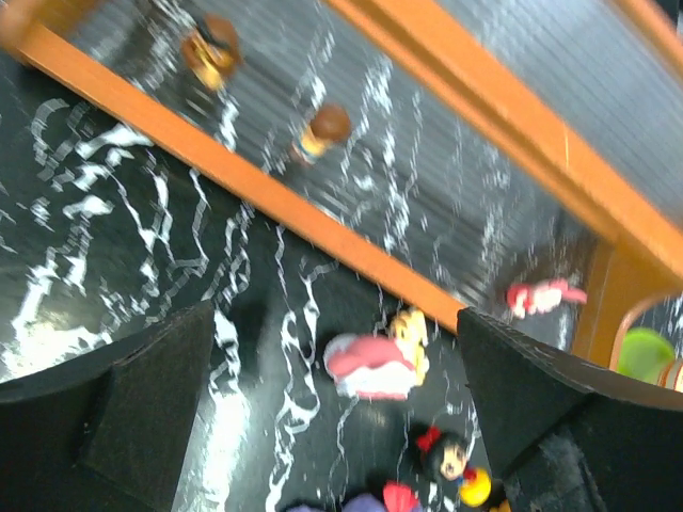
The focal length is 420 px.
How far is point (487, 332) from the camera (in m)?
0.12
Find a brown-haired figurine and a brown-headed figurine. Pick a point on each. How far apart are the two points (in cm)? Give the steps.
Brown-haired figurine: at (328, 128), depth ≈ 23.8 cm
Brown-headed figurine: at (209, 50), depth ≈ 22.6 cm
Gap across the image ≈ 7.6 cm
Depth gap = 23.8 − 22.6 = 1.2 cm
Total distance = √(gap across the image² + depth gap²) = √(7.6² + 1.2²) = 7.7 cm
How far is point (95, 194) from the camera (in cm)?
24.2
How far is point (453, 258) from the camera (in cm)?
34.9
